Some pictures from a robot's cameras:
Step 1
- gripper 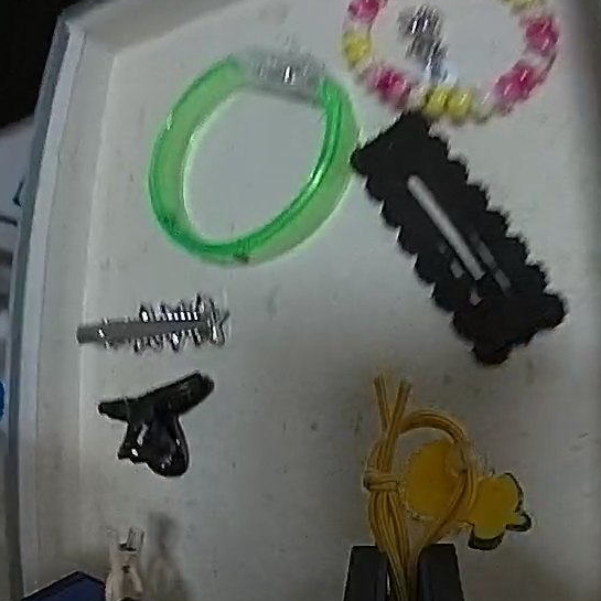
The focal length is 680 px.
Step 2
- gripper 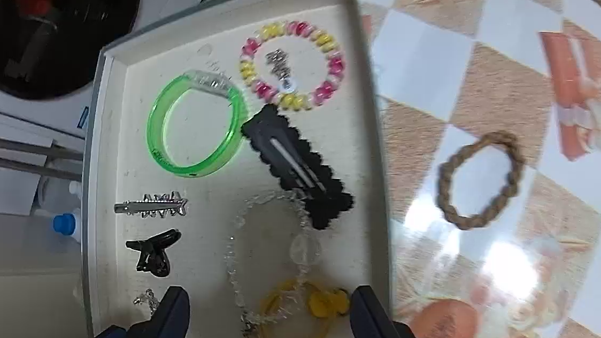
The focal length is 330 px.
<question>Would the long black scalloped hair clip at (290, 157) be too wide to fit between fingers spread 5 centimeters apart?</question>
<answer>No.</answer>
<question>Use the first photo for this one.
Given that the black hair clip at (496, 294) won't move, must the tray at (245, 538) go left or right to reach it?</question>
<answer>right</answer>
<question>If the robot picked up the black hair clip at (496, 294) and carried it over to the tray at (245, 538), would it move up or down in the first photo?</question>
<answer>down</answer>
